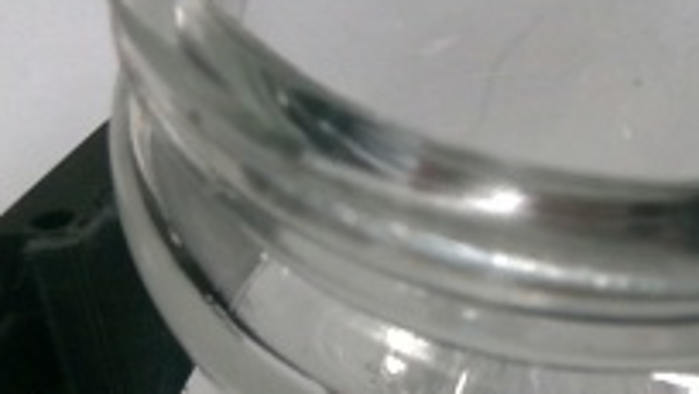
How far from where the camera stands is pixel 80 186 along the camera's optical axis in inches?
3.51

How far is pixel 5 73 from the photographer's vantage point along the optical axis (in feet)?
0.84

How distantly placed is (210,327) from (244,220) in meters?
0.01

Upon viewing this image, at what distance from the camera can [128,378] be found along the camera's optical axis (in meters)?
0.09

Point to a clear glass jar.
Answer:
[608, 46]

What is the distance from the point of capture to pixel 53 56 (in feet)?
0.85

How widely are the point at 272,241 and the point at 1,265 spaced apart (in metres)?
0.03

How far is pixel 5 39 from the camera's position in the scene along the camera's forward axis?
0.26 m

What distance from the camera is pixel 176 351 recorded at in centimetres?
9.2

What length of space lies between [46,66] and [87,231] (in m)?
0.19

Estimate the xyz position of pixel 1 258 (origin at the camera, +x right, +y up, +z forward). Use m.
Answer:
(-0.035, -0.006, 0.083)

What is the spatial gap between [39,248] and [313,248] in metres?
0.03

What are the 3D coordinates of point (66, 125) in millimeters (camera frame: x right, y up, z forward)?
(-84, 22, 242)

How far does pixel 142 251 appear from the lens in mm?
82

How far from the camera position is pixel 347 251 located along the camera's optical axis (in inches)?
3.13
